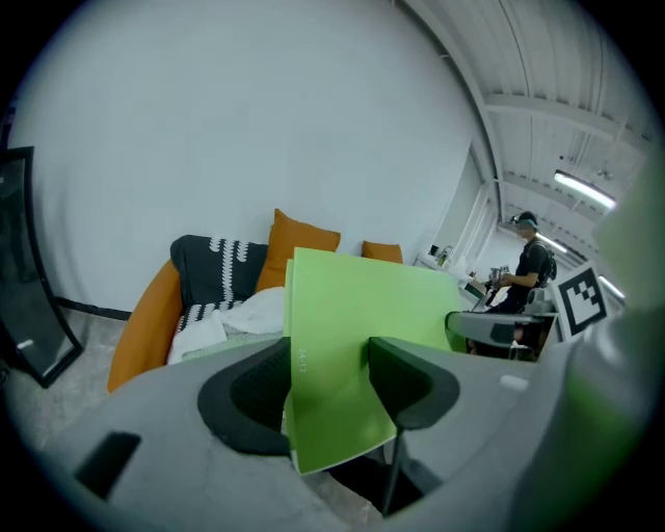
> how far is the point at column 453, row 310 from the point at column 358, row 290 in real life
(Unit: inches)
I'd say 5.9 in.
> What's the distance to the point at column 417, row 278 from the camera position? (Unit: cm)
I'd estimate 15.7 cm.
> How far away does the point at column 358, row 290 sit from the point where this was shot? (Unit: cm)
Maybe 12.8 cm.
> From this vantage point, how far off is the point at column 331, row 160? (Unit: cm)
Around 75.3 cm.
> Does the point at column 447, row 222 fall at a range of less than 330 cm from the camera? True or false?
True.
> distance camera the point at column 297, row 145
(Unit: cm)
Roughly 64.3 cm from the viewpoint.
